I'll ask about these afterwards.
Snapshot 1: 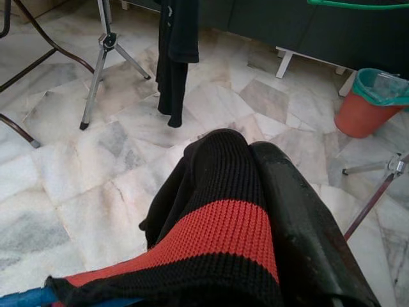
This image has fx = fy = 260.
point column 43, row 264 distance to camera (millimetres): 739
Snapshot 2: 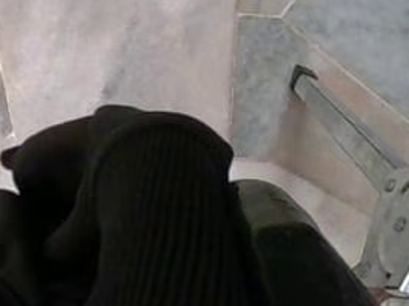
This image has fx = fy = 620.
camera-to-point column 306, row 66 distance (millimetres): 724
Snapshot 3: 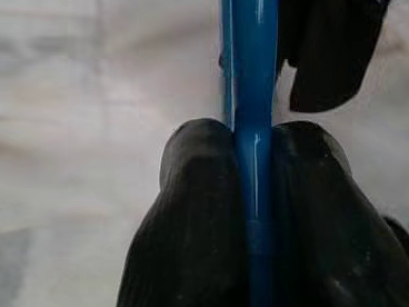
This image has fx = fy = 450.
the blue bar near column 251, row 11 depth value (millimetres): 82
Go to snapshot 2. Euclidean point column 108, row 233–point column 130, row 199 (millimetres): 5
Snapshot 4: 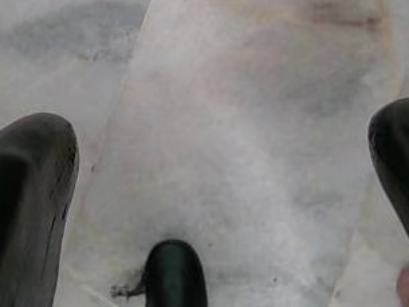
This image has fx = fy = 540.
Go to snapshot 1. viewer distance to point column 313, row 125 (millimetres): 1286
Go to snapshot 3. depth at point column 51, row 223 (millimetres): 729
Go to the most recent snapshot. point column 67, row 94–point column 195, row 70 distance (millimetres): 163
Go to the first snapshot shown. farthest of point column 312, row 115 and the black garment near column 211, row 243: point column 312, row 115
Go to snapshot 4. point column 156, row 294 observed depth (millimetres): 608
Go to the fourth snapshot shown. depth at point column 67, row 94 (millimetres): 665
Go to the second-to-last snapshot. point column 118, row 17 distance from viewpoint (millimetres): 828
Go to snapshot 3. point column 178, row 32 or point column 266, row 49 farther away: point column 178, row 32
